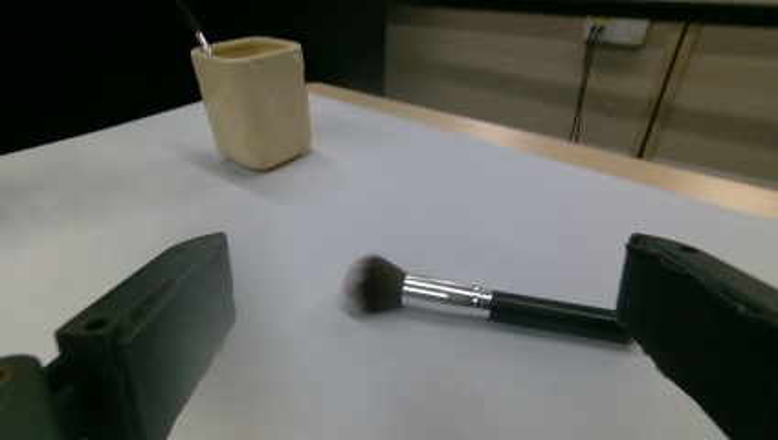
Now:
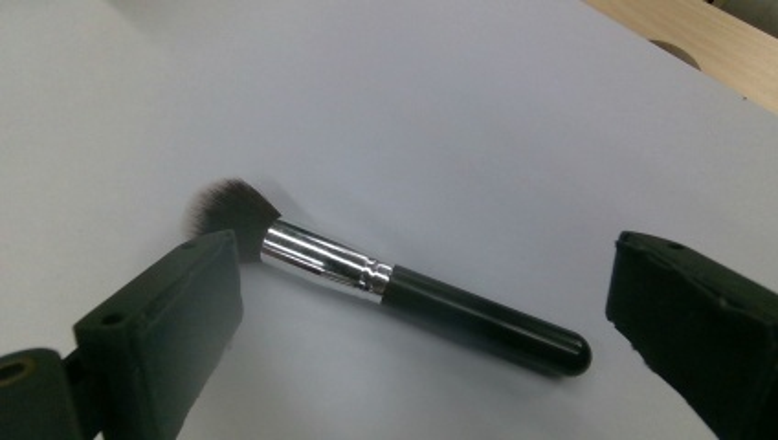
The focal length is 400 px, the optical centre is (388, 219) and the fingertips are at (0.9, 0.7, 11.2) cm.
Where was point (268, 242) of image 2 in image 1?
[406, 288]
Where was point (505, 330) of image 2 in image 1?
[582, 317]
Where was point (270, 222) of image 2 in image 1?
[404, 277]
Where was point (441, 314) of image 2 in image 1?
[533, 313]
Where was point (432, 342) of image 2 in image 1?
[531, 340]
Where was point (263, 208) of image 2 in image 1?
[396, 269]
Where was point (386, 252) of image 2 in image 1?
[486, 282]
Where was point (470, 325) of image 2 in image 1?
[556, 317]
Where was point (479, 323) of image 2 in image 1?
[562, 315]
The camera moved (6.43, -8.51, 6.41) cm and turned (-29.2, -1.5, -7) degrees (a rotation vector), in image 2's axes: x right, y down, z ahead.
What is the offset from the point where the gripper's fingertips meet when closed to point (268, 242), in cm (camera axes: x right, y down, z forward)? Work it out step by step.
In image 1: (406, 288)
Lens distortion: small
Corrected for the turn = (406, 288) rotated by (29.2, 1.5, 7) degrees = (422, 81)
Disparity in y = 81 - 242 = -161 px
Pixels from centre = 81 - 219 = -138 px
Depth = (focal length × move down - pixels from centre × move ahead) / disparity = (400 × (-8.51) - (-138) × 6.41) / (-161) = (-3404 - (-884.58)) / (-161) = -2519.42 / (-161) = 15.6 cm
Right of the camera = (x - centre x) × depth / focal length = (268 - 388) × 15.6 / 400 = -4.7 cm
Down from the camera = (y - centre y) × depth / focal length = (242 - 219) × 15.6 / 400 = 0.9 cm
Offset = (right, down, depth) - fingertips = (-4.7, 0.9, 15.6) - (0.9, 0.7, 11.2) = (-5.6, 0.2, 4.4) cm
Is that point where the fingertips would close? no
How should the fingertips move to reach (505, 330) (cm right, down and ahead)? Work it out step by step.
In image 1: (582, 317)
Lens distortion: small
Corrected for the turn = (582, 317) rotated by (29.2, 1.5, 7) degrees = (593, 133)
Disparity in y = 133 - 330 = -197 px
Pixels from centre = 133 - 219 = -86 px
Depth = (focal length × move down - pixels from centre × move ahead) / disparity = (400 × (-8.51) - (-86) × 6.41) / (-197) = (-3404 - (-551.26)) / (-197) = -2852.74 / (-197) = 14.5 cm
Right of the camera = (x - centre x) × depth / focal length = (505 - 388) × 14.5 / 400 = 4.2 cm
Down from the camera = (y - centre y) × depth / focal length = (330 - 219) × 14.5 / 400 = 4.0 cm
Offset = (right, down, depth) - fingertips = (4.2, 4.0, 14.5) - (0.9, 0.7, 11.2) = (3.3, 3.3, 3.3) cm
Is that point where the fingertips would close? no
